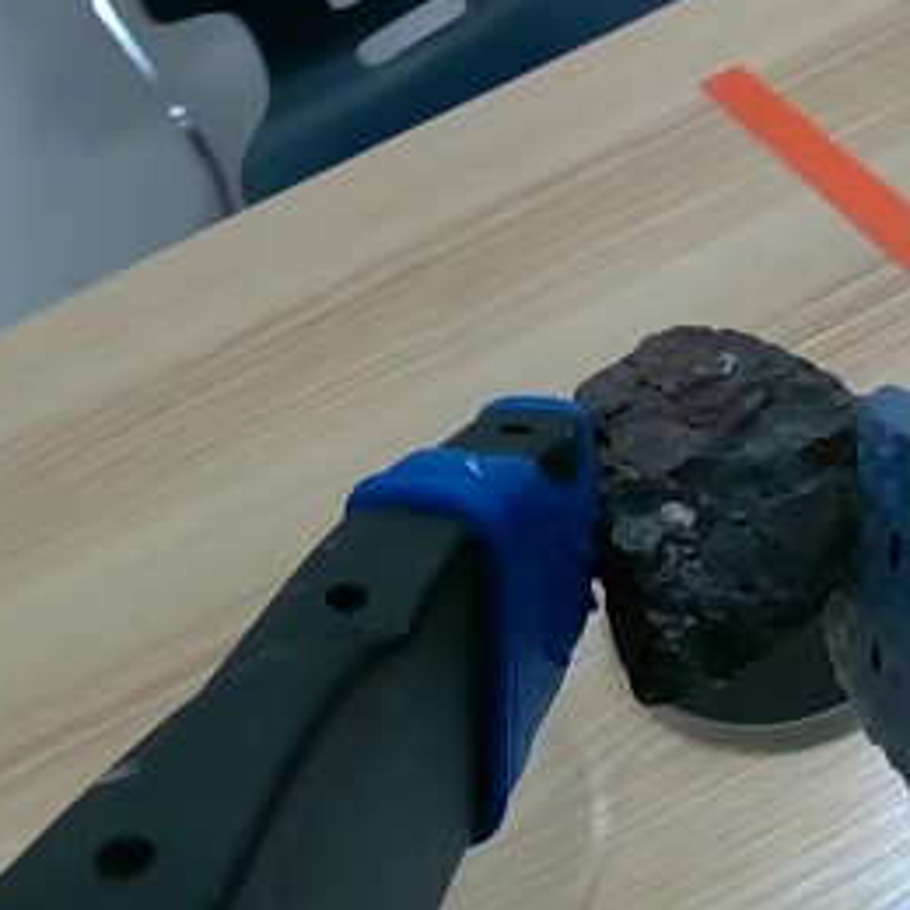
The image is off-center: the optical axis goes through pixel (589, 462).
Q: I need the 3D location of the small dark stone in the camera's coordinate frame (x right, y down, z forward). What is it in cm?
A: 1.4, -0.3, 14.4
